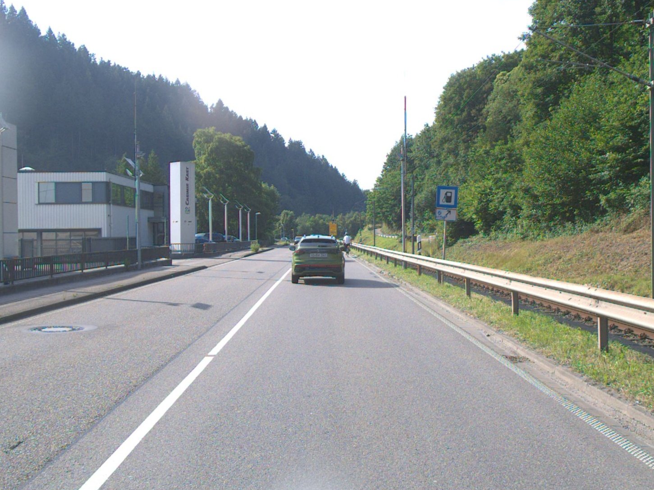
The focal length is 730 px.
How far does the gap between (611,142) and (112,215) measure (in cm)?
3646

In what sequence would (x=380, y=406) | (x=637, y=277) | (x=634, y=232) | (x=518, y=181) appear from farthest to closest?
(x=518, y=181) > (x=634, y=232) > (x=637, y=277) > (x=380, y=406)

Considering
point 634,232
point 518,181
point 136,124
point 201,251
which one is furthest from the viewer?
point 201,251

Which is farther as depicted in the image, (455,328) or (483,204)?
(483,204)

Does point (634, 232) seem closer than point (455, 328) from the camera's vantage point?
No

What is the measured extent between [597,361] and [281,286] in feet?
47.8

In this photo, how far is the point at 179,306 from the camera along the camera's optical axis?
15.8 m

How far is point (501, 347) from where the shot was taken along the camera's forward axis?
10305mm

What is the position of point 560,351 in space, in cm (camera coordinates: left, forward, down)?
(-291, 903, 126)

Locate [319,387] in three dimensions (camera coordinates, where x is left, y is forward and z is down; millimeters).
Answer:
(73, 7329, 1364)

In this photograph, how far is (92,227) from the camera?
179 ft

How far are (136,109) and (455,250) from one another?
3892cm

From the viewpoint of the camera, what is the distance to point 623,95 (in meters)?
33.8

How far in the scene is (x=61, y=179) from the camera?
5431 cm

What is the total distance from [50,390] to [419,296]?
13.1 meters

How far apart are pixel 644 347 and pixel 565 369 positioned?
171 cm

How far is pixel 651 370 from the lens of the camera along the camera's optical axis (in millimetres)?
7653

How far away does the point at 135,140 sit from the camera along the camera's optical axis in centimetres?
2906

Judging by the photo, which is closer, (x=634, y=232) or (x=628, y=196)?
(x=634, y=232)

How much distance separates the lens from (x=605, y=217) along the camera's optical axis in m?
37.3

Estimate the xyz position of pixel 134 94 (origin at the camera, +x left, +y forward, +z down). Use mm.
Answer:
(7629, 28952, -5700)

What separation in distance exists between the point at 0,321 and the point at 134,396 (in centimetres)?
662

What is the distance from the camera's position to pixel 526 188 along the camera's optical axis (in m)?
45.0
